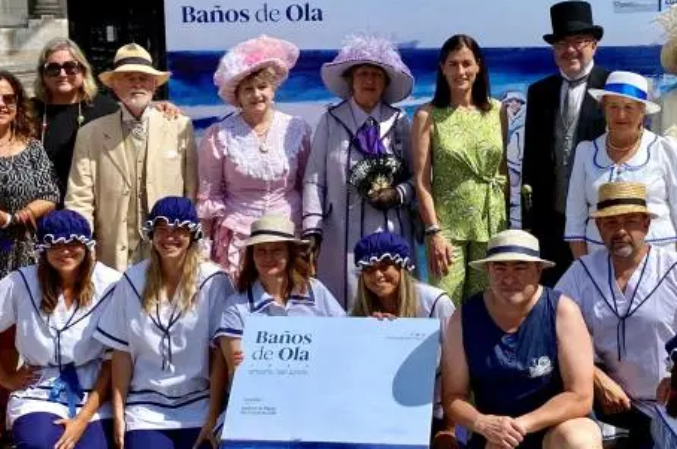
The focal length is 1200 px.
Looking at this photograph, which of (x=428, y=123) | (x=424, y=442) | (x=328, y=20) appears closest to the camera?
(x=424, y=442)

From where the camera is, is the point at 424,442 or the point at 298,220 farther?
the point at 298,220

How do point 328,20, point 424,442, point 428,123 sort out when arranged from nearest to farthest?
point 424,442 < point 428,123 < point 328,20

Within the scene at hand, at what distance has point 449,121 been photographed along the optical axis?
5.66m

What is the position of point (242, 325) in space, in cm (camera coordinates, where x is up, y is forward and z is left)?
(-42, 502, 40)

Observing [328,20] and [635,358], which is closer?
[635,358]

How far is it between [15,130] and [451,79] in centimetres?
214

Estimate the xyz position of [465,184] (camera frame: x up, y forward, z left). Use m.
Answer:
(0.19, 5.67, -0.60)

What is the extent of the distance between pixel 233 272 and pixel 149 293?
0.65m

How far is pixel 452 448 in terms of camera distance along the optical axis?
478cm

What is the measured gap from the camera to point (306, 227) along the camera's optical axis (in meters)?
5.79

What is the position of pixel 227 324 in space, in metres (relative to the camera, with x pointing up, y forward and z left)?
(-0.42, 5.05, 0.46)

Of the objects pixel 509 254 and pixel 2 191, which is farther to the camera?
pixel 2 191

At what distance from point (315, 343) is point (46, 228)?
1322mm

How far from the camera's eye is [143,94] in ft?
19.7

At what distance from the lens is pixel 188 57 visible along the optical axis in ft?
25.1

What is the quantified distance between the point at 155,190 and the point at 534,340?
7.29ft

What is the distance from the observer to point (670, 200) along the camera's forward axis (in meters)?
5.26

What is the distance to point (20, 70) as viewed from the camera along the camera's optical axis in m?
19.4

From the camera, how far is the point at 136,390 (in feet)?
17.3

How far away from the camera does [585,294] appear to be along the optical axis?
16.0 feet

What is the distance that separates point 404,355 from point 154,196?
6.08 feet

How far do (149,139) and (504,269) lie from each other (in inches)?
85.9
